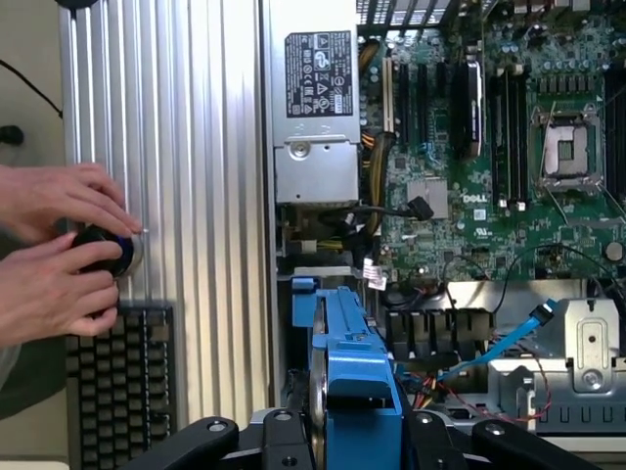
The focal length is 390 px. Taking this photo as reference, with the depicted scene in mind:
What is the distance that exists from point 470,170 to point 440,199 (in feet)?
0.166

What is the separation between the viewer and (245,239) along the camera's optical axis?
18.49 inches

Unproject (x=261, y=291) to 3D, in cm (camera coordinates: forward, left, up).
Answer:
(46.9, 6.2, -6.3)

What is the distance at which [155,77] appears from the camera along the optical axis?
470 millimetres

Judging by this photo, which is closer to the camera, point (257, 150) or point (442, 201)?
point (442, 201)

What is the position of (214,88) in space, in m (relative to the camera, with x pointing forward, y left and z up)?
(0.467, 0.119, 0.184)

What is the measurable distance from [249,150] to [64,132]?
23.6 cm

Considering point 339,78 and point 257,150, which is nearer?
point 339,78

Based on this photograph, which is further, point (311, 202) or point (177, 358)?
point (177, 358)

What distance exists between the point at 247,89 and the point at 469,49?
250mm

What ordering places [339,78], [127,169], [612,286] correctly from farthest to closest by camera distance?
[127,169], [612,286], [339,78]

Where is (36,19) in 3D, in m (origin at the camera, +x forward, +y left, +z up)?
(1.404, 1.015, 0.811)

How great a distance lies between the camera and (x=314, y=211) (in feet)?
1.306

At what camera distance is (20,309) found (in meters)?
0.353

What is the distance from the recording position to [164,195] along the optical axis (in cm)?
47.3

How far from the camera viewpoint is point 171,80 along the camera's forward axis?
1.539ft

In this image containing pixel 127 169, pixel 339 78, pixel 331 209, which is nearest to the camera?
pixel 339 78

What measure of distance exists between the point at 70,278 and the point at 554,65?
0.561 meters

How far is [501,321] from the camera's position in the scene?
0.448 m

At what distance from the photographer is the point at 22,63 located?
4.591 feet

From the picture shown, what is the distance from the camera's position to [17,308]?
13.85 inches

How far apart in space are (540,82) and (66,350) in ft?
2.039

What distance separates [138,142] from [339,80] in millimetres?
298
